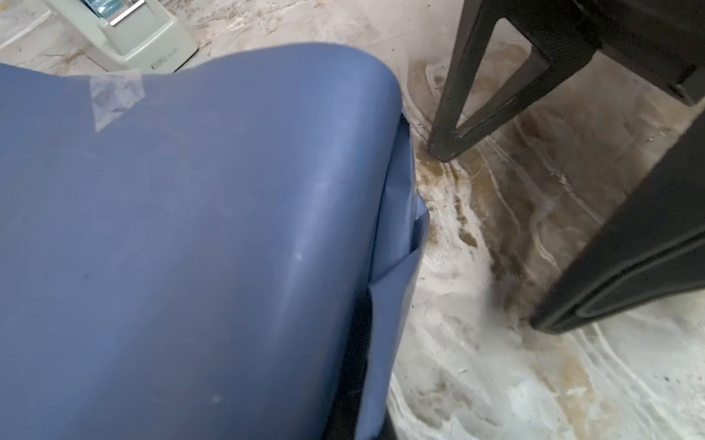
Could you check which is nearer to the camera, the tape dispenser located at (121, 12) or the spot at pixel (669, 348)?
That's the spot at pixel (669, 348).
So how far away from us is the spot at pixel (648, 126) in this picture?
Roughly 0.166 meters from the viewpoint.
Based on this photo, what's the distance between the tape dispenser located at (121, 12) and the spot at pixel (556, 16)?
About 0.253 meters apart.
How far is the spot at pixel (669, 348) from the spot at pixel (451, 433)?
That's roughly 0.079 meters.
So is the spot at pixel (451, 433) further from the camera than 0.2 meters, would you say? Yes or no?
No.
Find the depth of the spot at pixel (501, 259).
0.156 meters or so.
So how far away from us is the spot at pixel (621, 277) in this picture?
Its depth is about 0.099 meters.
